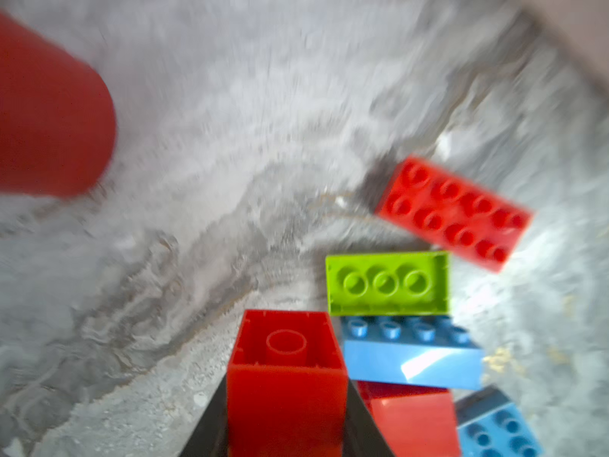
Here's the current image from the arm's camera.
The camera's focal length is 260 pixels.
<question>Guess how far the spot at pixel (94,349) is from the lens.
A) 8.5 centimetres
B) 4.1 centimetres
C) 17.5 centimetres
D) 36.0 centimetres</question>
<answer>C</answer>
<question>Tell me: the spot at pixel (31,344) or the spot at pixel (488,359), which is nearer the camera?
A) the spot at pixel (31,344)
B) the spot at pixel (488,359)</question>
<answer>B</answer>
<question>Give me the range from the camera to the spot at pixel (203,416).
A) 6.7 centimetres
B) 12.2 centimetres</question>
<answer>A</answer>
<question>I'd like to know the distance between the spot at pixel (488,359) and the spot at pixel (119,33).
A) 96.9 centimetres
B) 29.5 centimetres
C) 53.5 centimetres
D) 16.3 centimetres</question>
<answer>B</answer>
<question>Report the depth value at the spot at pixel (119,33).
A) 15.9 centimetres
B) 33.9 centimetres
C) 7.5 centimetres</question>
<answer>A</answer>
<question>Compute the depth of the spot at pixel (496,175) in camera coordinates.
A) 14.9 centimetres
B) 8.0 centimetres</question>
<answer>A</answer>
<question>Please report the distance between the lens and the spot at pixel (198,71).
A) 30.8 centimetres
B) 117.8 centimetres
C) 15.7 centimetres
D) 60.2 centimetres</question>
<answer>C</answer>
